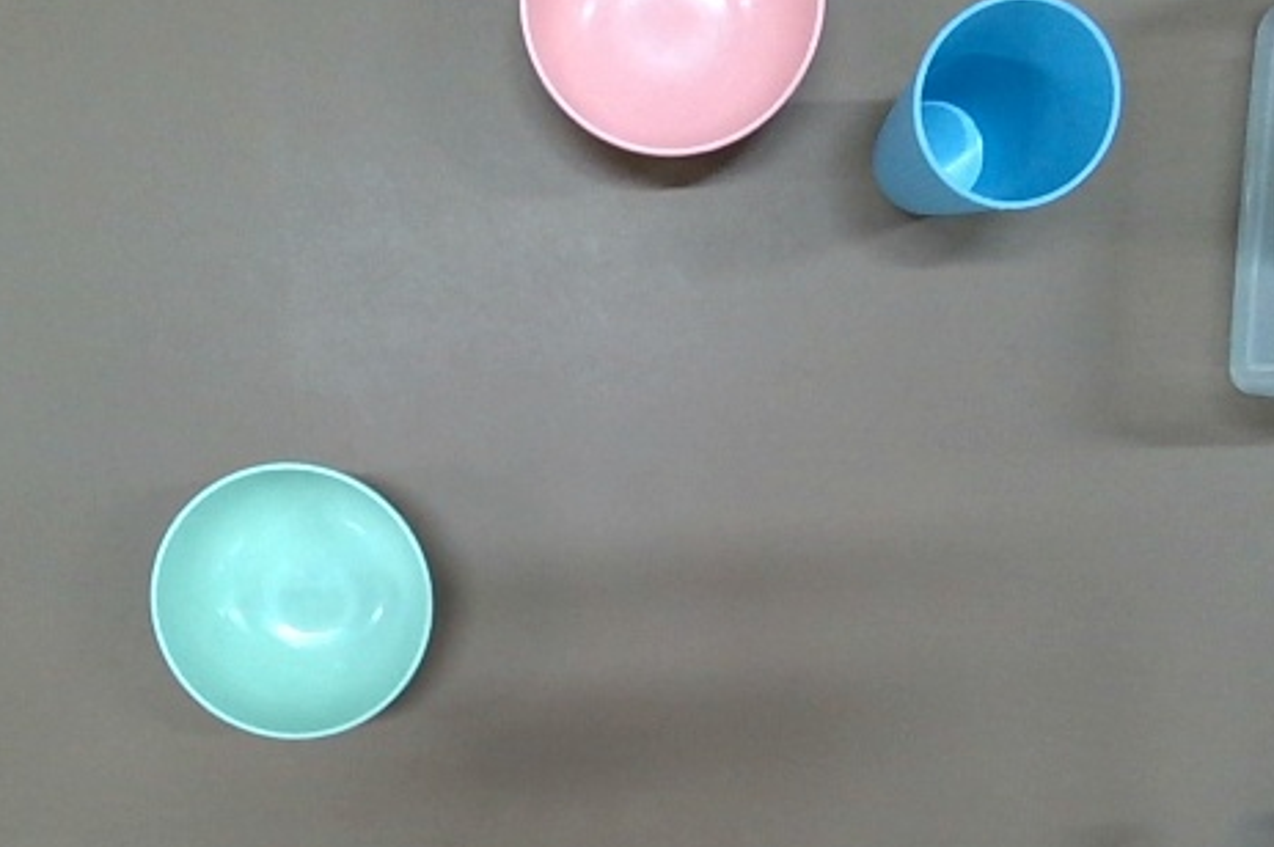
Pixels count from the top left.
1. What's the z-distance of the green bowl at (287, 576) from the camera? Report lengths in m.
around 0.55 m
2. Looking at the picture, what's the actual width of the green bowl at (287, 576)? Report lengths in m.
around 0.13 m
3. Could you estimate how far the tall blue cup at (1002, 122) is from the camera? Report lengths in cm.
around 50 cm
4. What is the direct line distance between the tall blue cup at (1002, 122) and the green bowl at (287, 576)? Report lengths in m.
around 0.42 m
